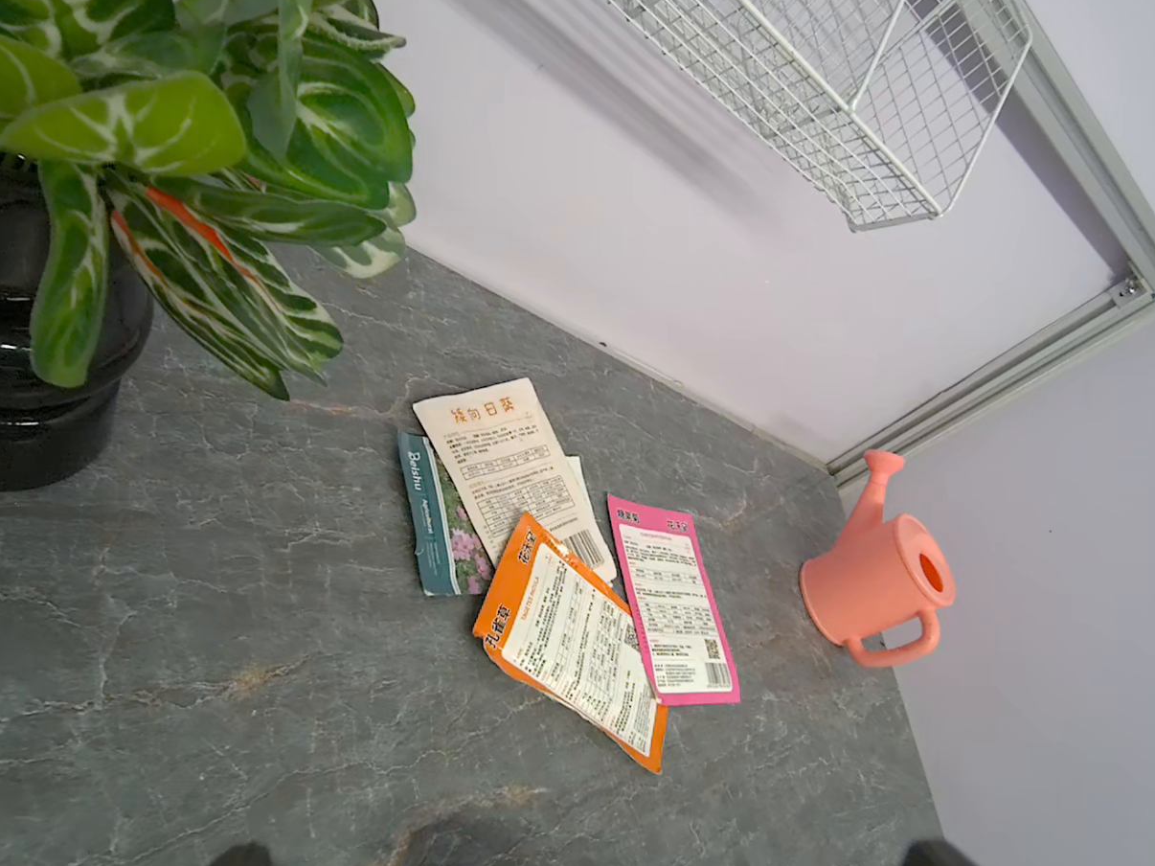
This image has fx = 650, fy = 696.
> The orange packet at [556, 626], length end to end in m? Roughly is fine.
Approximately 0.17 m
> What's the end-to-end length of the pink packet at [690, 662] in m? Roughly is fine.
Approximately 0.17 m
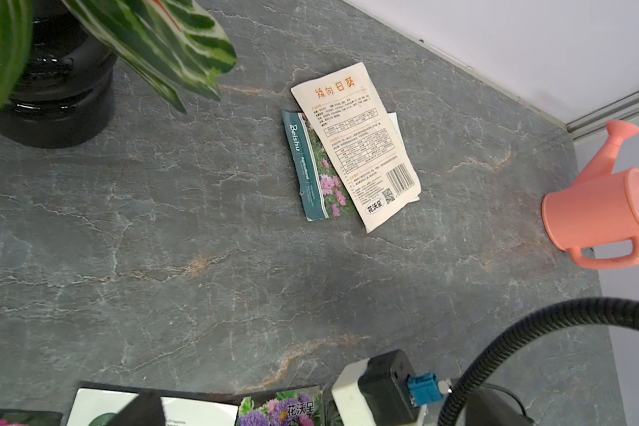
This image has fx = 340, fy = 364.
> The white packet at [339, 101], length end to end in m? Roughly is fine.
Approximately 0.17 m
